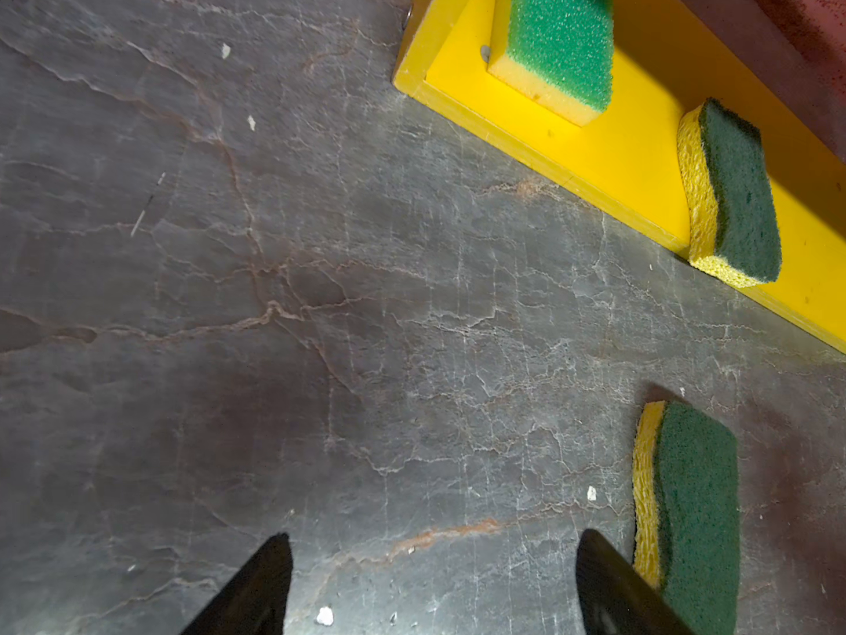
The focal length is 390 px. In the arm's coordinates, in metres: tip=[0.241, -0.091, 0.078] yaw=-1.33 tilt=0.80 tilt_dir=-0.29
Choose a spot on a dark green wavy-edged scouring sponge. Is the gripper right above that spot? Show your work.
Dark green wavy-edged scouring sponge: at (683, 472)
Going straight down, the gripper lands at: (354, 499)
Gap right in the picture ~ 0.176 m
Gap up in the picture ~ 0.001 m
Picture right, in the arm's axes = (cos(yaw), sin(yaw)) = (cos(-1.33), sin(-1.33)) = (0.238, -0.971)
Picture up, in the arm's axes = (-sin(yaw), cos(yaw)) = (0.971, 0.238)
Move = gap right * picture right + gap up * picture up = 0.176 * (0.238, -0.971) + 0.001 * (0.971, 0.238) = (0.043, -0.171) m
Goal = tip + move = (0.241, -0.091) + (0.043, -0.171) = (0.284, -0.262) m
Length of the move = sqrt(0.043**2 + (-0.171)**2) = 0.176 m
Lined up (within 0.02 m)? 0.176 >= 0.02, so no
